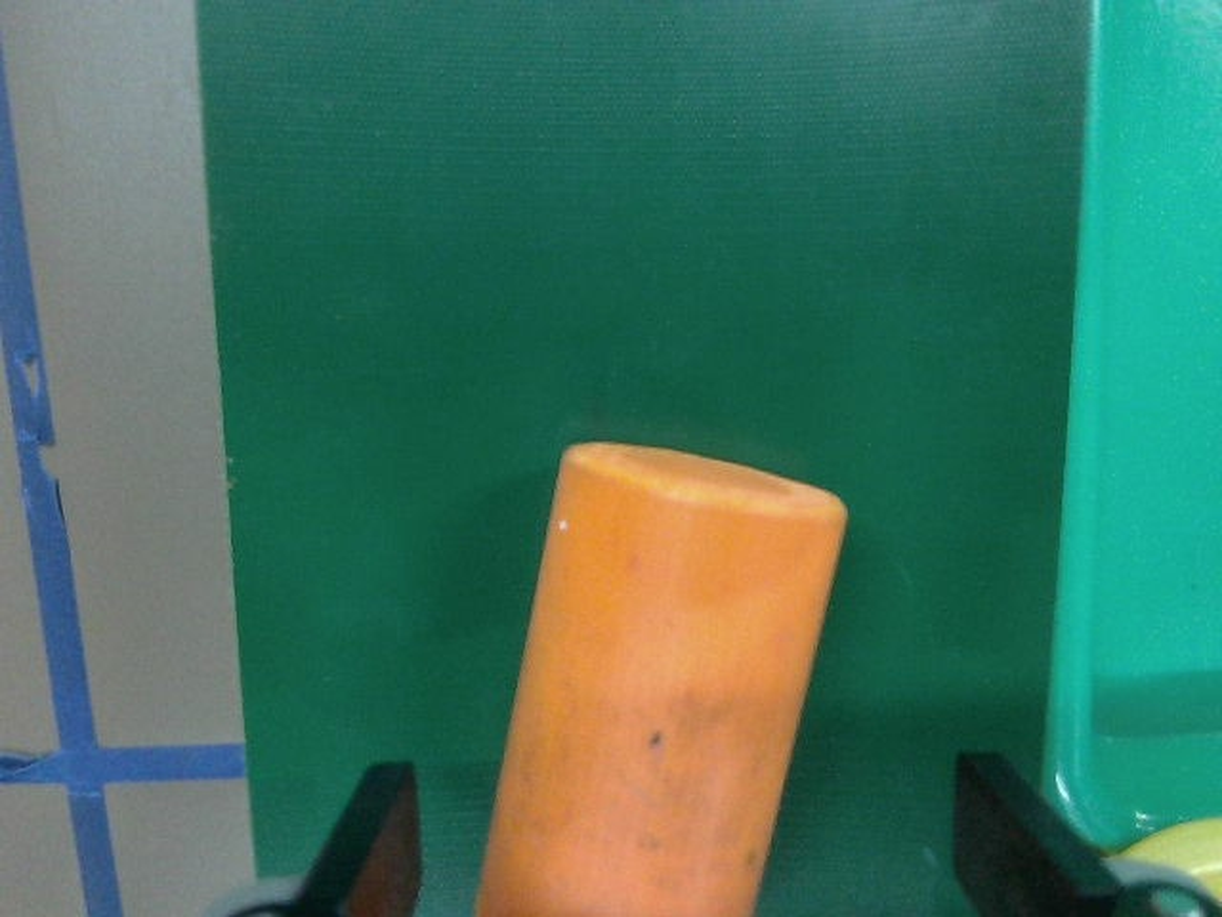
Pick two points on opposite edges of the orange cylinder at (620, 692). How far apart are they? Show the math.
True size ≈ 4.7 cm
Opposite edges: (521, 673), (797, 727)
Apparent size = √((797 - 521)² + (727 - 673)²) = 281 px
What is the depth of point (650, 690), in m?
0.14
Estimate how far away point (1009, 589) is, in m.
0.16
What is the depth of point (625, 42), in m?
0.15
